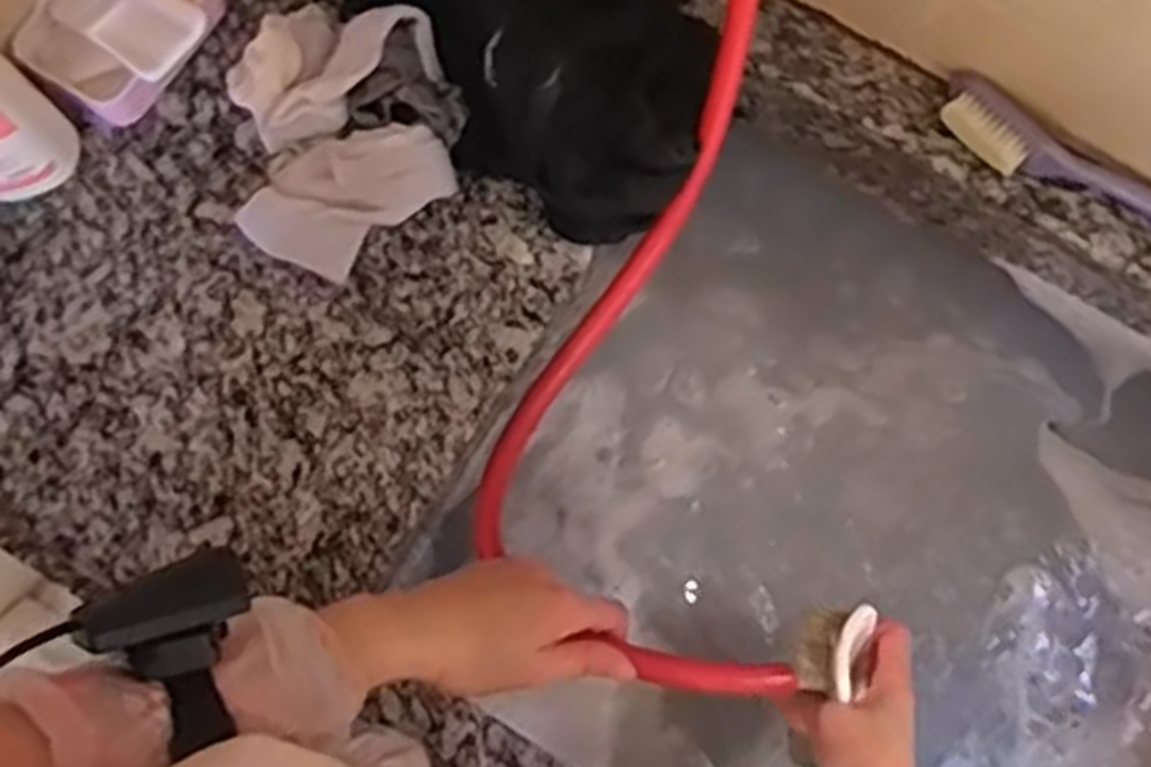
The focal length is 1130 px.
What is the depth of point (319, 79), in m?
0.734
